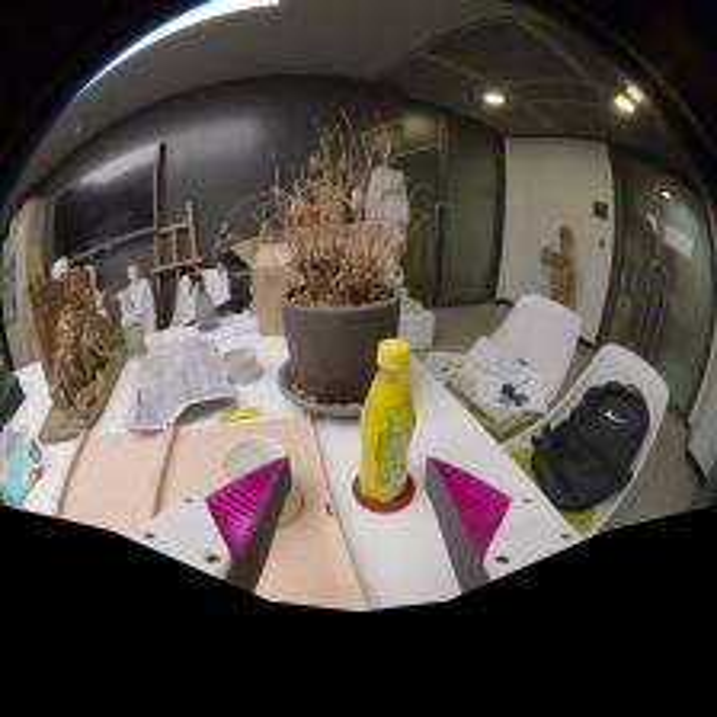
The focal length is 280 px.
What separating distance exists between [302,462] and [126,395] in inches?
21.19

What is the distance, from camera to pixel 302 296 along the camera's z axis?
53.6 centimetres

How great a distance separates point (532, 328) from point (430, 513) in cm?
111.4

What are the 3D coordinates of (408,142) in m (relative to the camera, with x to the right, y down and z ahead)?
(0.515, -2.253, 2.246)

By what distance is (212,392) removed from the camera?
53.0cm

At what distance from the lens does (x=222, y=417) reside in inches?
19.19

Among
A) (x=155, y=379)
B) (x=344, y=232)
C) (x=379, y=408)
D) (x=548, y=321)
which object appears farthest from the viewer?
(x=548, y=321)

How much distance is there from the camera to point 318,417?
1.680 ft

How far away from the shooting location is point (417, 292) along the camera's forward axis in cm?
320.3

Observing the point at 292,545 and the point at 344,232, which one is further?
the point at 344,232

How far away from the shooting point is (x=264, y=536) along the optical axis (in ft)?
0.316

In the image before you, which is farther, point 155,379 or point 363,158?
point 363,158

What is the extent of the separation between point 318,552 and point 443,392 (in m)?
0.420

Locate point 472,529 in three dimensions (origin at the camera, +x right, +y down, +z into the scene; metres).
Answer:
(0.042, 0.064, 0.083)

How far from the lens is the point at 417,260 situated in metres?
3.017

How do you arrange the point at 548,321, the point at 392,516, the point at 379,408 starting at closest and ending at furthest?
the point at 379,408, the point at 392,516, the point at 548,321

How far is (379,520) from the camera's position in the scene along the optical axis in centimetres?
32.6

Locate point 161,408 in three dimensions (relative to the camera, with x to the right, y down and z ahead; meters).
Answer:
(-0.434, 0.111, 0.495)

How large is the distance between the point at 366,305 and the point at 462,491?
1.181ft

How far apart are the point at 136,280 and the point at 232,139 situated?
4.737 feet

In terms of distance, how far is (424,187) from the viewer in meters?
2.578

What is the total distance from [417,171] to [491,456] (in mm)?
2964

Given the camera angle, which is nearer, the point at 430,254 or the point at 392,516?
the point at 392,516
